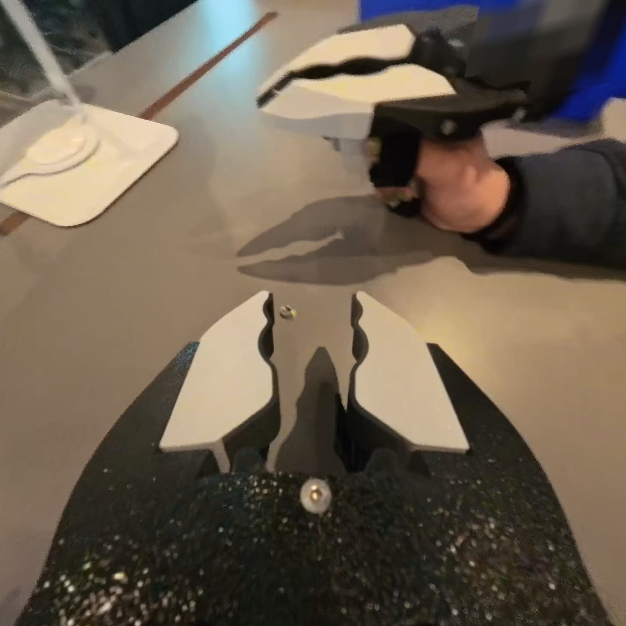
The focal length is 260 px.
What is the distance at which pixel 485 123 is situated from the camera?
0.127 meters

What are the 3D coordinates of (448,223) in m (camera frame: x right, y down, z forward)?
(0.107, -0.070, 0.207)

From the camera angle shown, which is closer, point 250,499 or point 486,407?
point 250,499

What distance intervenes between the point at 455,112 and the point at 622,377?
0.654ft

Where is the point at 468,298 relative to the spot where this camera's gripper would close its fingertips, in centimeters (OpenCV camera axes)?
(12.0, -0.2, 5.9)

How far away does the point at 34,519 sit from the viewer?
15.2 centimetres

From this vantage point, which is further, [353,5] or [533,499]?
[353,5]

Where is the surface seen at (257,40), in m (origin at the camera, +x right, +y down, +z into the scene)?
(-0.087, -0.426, 0.410)

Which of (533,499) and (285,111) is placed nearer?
(533,499)

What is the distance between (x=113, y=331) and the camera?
20.3cm

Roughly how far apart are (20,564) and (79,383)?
9.8cm

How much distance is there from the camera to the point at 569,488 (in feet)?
0.486

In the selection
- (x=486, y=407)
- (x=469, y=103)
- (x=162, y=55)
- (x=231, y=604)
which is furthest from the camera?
(x=162, y=55)

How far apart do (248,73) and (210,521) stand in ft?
1.623

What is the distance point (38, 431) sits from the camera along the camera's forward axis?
0.173m

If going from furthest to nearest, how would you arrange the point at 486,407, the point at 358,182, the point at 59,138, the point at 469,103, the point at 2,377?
1. the point at 59,138
2. the point at 358,182
3. the point at 2,377
4. the point at 469,103
5. the point at 486,407

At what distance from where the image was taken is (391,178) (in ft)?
0.509

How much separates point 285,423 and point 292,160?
261 millimetres

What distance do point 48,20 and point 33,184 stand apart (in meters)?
3.139

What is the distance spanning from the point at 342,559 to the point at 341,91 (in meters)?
0.165

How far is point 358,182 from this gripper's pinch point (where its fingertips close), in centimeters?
17.7

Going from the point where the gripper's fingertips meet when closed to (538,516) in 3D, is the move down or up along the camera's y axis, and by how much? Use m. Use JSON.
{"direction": "down", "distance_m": 0.048}

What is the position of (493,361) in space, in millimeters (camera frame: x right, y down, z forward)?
(125, 34, 181)

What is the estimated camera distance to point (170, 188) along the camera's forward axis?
10.69 inches

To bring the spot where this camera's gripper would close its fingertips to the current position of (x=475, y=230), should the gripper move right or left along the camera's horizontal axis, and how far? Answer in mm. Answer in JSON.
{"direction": "right", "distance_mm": 130}

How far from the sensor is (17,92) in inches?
69.82

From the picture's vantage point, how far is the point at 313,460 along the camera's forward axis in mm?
160
